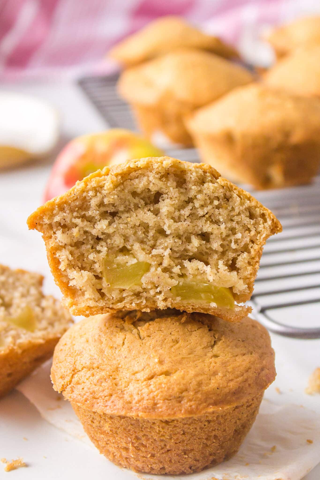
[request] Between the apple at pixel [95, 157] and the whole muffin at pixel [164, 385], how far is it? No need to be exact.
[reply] 9 inches.
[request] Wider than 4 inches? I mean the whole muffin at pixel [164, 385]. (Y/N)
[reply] N.
